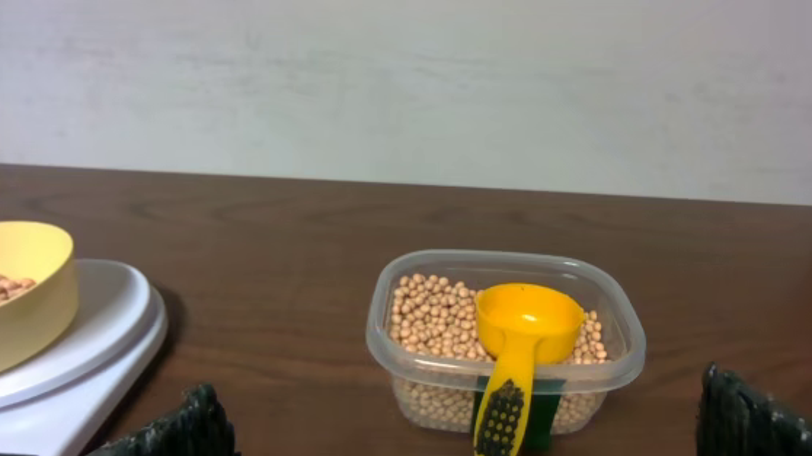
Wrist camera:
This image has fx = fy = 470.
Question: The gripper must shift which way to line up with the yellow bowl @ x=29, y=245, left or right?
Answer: left

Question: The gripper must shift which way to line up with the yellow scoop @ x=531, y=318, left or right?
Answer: right

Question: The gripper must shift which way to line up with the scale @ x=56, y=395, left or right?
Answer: left

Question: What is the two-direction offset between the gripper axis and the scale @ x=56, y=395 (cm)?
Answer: left: 22.7 cm; down: 11.1 cm

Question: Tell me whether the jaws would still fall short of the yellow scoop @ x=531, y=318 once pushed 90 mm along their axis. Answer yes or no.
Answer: yes

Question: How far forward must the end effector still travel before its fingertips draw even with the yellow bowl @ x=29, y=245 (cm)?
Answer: around 21.0 cm

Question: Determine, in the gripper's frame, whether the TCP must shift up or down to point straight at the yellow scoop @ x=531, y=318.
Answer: down

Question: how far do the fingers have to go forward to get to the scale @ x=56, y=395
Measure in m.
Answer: around 0.138 m

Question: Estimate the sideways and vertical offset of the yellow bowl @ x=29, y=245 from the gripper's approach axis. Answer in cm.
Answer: left: 27.8 cm; down: 4.8 cm

